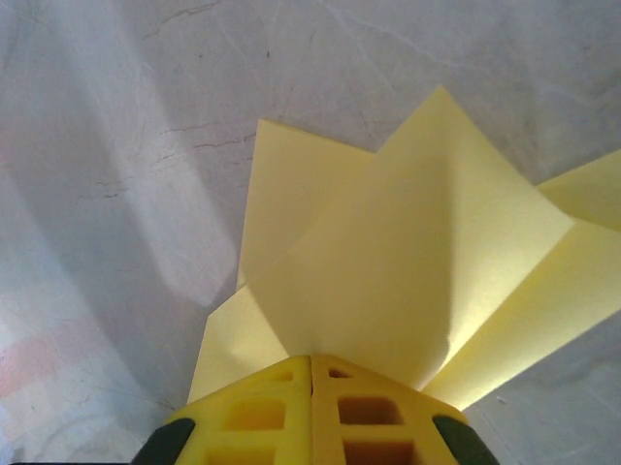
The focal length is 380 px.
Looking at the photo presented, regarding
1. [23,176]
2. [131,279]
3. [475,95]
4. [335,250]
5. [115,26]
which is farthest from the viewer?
[23,176]

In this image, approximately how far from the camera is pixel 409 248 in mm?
72

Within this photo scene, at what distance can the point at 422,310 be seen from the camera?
0.07m

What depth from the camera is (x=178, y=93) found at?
3.92 inches

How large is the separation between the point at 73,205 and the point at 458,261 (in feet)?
0.47

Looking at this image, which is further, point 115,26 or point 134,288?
point 134,288

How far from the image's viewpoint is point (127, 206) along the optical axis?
12.6cm

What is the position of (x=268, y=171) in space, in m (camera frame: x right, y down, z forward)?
(-0.009, -0.014, 0.088)

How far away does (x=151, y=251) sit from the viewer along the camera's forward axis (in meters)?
0.12

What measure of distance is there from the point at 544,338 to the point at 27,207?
20.4 centimetres

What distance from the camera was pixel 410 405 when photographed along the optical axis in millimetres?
67

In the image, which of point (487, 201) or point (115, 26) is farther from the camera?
point (115, 26)

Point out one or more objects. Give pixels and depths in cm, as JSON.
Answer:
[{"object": "paper", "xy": [408, 281], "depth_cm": 7.4}]

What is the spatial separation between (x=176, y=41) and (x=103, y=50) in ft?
0.11

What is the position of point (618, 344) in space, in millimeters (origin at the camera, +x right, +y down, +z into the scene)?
(47, 17, 57)

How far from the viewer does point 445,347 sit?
0.07 m

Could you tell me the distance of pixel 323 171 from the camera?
79mm

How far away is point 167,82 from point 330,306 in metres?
0.07
